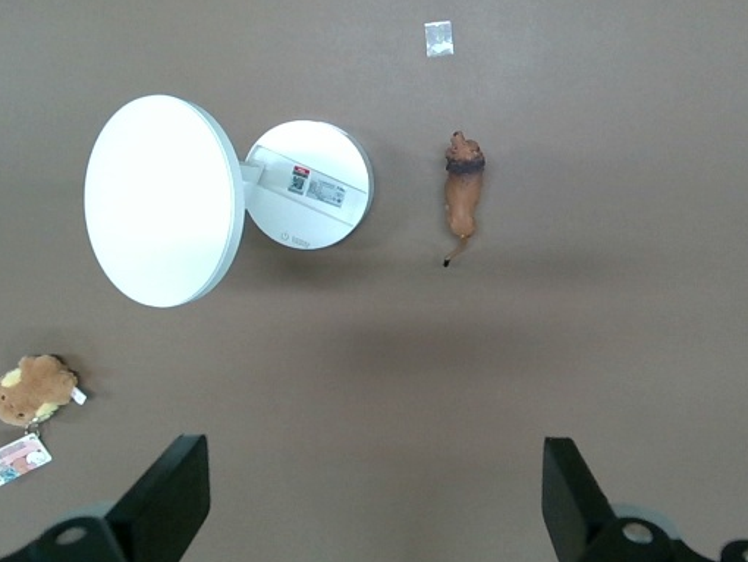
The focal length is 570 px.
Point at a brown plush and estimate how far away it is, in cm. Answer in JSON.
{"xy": [31, 388], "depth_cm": 57.2}
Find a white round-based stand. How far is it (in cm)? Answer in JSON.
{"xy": [308, 185], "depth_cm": 52.0}
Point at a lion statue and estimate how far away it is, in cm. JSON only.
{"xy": [461, 192], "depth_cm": 48.7}
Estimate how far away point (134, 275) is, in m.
0.326
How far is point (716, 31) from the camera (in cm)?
50.5
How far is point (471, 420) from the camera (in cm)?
58.1
